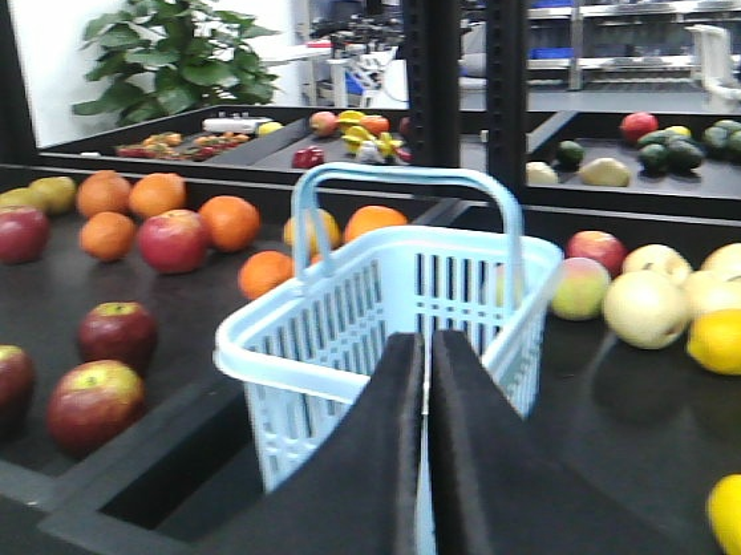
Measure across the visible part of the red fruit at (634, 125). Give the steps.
True size ≈ 8.1 cm
Edge pixels: (622, 133), (652, 116)
Apparent size = √((652 - 622)² + (133 - 116)²) = 34 px
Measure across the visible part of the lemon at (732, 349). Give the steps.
True size ≈ 6.5 cm
Edge pixels: (729, 375), (739, 309)
Apparent size = √((739 - 729)² + (375 - 309)²) = 67 px
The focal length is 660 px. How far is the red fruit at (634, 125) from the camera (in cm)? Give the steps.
Depth = focal length · true size / apparent size = 660 · 8.1 / 34 = 157.2 cm
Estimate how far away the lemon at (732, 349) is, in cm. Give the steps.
Depth = focal length · true size / apparent size = 660 · 6.5 / 67 = 64.0 cm
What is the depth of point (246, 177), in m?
1.32
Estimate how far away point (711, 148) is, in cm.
147.9
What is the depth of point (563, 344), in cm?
73.1
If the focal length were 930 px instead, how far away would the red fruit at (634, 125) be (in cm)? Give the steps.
Depth = focal length · true size / apparent size = 930 · 8.1 / 34 = 221.6 cm
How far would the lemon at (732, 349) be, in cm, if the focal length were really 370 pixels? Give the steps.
Depth = focal length · true size / apparent size = 370 · 6.5 / 67 = 35.9 cm
